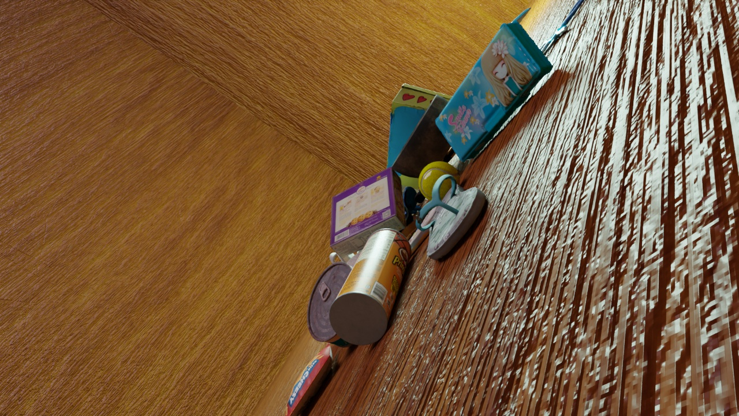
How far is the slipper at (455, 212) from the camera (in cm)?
68.4
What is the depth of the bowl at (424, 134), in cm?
99.6
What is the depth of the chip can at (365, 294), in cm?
75.3
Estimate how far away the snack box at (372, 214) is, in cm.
101.0
